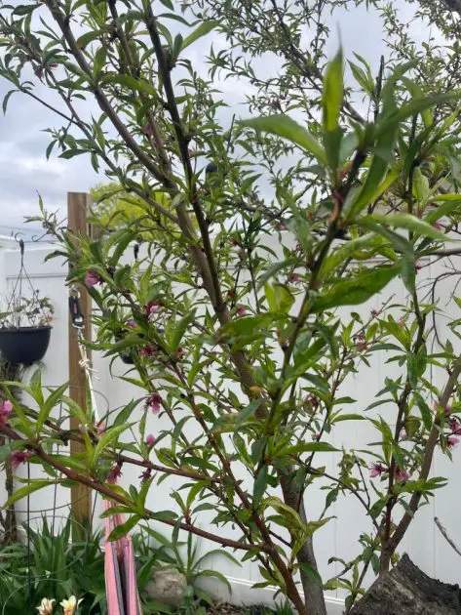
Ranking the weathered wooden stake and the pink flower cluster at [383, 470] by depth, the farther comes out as the weathered wooden stake.
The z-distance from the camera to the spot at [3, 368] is 13 feet.
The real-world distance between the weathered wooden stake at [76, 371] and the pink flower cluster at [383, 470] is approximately 6 feet.
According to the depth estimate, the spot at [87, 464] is 5 feet from the camera.
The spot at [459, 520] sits 9 feet from the camera.
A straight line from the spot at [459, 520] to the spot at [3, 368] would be 7 feet long.
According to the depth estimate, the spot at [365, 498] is 10 feet from the camera.
